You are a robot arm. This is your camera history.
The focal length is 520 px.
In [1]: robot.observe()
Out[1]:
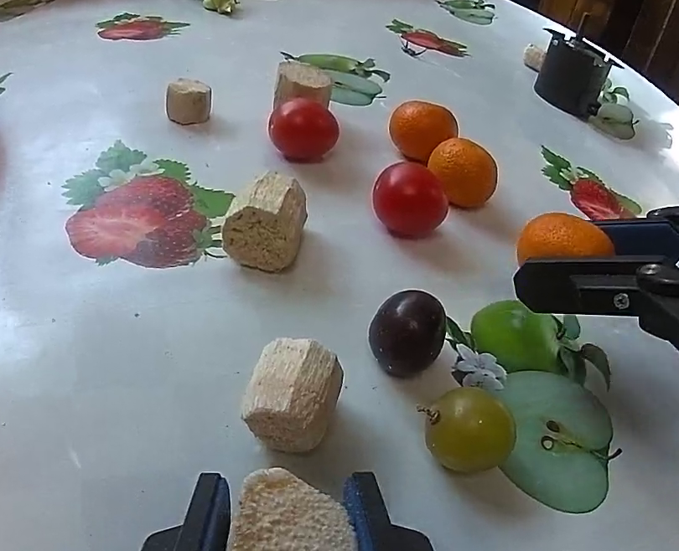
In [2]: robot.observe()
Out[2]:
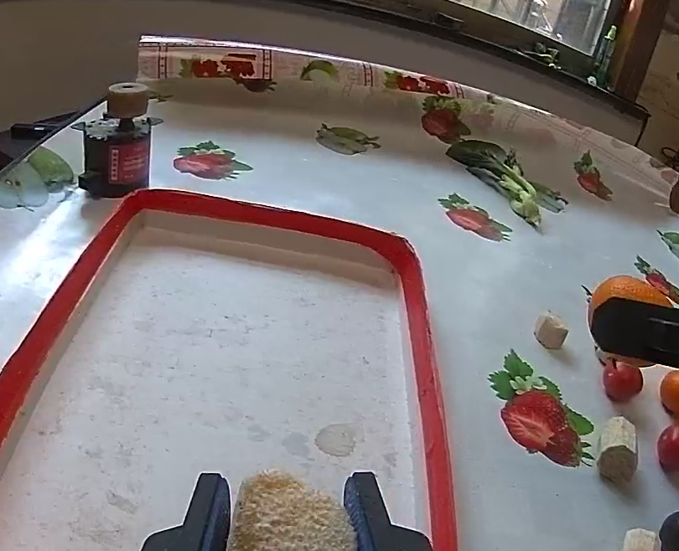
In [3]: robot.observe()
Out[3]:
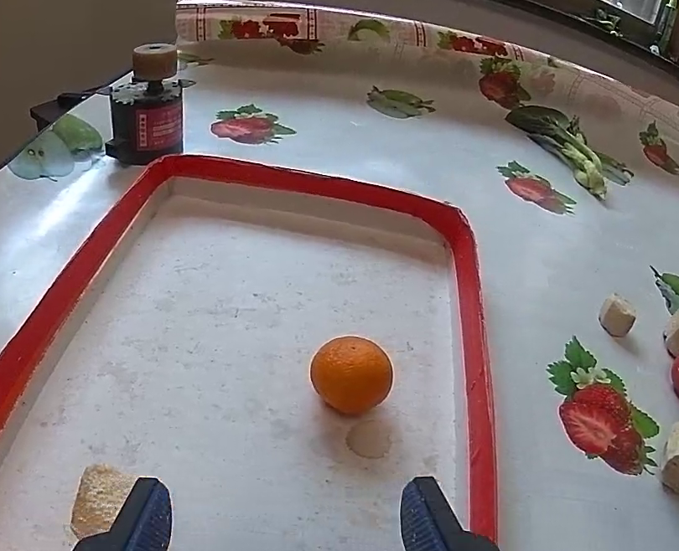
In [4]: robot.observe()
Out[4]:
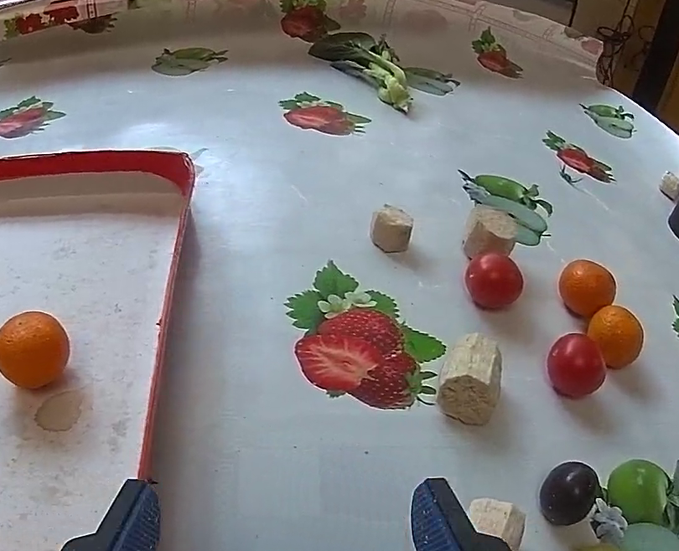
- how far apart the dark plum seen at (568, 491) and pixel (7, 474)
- Best guess: 228 mm.
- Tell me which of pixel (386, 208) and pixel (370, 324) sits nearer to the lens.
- Pixel (370, 324) is the nearer one.
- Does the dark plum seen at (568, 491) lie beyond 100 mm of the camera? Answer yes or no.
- yes
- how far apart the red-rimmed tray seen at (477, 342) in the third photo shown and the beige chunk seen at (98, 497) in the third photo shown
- I get 183 mm.
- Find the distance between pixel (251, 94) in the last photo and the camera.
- It's 459 mm away.
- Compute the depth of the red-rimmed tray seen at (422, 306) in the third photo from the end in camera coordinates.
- Its depth is about 319 mm.
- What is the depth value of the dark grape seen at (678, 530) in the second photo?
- Estimated at 227 mm.
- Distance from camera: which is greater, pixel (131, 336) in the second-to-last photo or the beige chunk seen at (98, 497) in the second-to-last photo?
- Pixel (131, 336) in the second-to-last photo is farther.
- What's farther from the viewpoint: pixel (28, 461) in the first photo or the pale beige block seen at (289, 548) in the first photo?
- Looks like pixel (28, 461) in the first photo.
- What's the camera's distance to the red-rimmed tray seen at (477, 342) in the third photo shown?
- About 246 mm from the camera.
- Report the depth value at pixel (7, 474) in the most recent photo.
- Pixel (7, 474) in the most recent photo sits about 163 mm away.
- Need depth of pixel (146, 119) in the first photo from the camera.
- It's about 259 mm away.
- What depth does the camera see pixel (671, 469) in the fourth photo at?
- The camera is 222 mm from pixel (671, 469) in the fourth photo.
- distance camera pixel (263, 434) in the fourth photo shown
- Maybe 203 mm.
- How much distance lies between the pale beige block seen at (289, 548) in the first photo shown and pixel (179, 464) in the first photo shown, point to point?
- Roughly 56 mm in a straight line.
